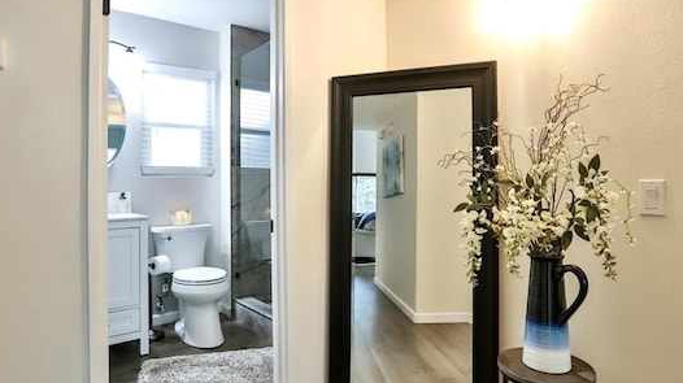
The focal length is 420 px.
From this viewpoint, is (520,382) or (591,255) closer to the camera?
(520,382)

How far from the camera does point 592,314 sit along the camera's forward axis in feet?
5.16

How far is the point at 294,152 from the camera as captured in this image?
2.04 m

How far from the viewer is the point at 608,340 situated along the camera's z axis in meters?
1.53

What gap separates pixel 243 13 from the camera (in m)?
3.28

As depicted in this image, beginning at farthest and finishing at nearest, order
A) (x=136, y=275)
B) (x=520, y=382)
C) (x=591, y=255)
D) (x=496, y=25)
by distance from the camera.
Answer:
(x=136, y=275) > (x=496, y=25) > (x=591, y=255) > (x=520, y=382)

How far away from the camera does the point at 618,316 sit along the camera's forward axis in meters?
1.49

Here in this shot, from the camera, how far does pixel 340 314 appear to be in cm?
214

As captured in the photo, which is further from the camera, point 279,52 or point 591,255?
point 279,52

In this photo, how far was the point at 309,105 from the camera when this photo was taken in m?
2.10

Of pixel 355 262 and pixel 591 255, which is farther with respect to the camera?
pixel 355 262

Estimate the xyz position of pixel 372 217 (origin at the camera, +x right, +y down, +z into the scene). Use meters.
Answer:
(0.16, 0.13, 2.17)

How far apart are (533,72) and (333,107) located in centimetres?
94

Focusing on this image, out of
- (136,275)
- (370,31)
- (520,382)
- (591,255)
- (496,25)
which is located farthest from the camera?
(136,275)

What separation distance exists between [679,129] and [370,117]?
4.13 feet

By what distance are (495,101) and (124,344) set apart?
9.50 feet

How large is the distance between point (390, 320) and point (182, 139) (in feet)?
7.77

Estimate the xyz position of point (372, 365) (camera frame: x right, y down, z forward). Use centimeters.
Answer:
(16, 89, 218)

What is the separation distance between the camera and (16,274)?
4.48 ft

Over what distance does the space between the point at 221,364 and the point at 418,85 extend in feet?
6.81

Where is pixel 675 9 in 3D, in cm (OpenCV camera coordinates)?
(107, -58, 133)

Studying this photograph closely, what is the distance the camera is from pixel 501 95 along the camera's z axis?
189cm

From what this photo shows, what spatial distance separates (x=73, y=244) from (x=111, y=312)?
140 cm
